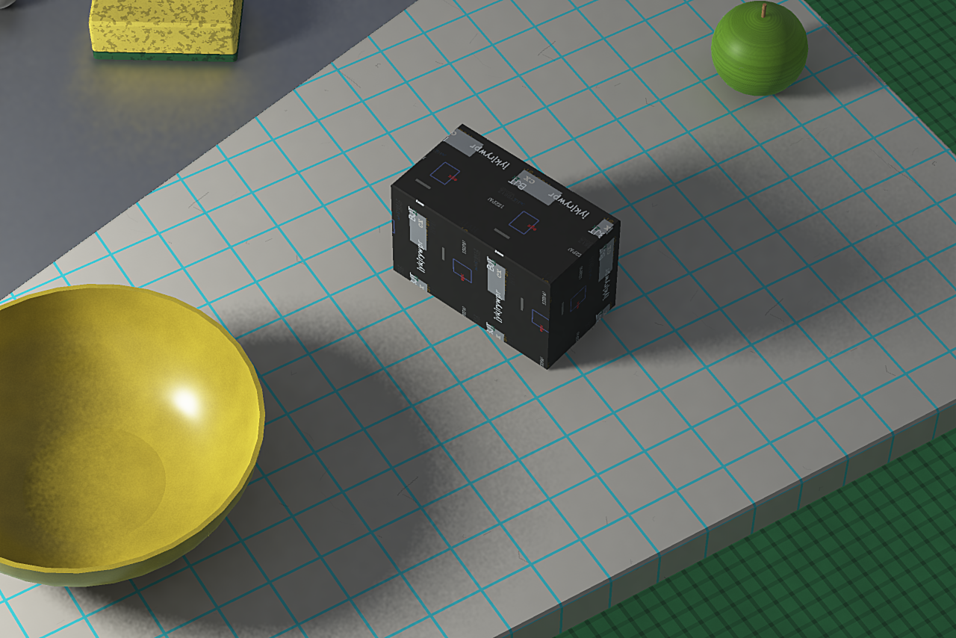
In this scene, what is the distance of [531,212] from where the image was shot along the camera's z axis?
1586mm

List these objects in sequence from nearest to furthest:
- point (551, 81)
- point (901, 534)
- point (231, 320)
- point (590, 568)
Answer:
point (590, 568)
point (231, 320)
point (551, 81)
point (901, 534)

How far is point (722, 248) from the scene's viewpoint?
5.484 ft

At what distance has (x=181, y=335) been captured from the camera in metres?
1.573

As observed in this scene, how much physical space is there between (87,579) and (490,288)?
0.299m

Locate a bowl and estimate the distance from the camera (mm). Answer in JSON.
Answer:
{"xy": [118, 432], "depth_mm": 1576}

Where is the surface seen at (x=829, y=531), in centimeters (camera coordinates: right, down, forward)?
(32.6, 19.7, 256.0)

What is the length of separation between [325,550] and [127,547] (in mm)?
109

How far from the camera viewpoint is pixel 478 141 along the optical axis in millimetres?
1621

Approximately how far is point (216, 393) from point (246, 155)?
0.212 metres

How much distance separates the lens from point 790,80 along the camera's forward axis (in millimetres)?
1728

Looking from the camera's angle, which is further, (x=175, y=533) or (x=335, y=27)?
(x=335, y=27)

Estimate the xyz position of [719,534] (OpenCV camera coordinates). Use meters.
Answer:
(0.136, 0.121, 1.551)

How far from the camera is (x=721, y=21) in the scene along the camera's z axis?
1735mm

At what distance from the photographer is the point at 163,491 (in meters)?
1.550

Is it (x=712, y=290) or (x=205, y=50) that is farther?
(x=205, y=50)

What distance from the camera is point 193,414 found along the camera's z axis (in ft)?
5.154

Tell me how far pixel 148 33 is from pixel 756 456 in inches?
19.04
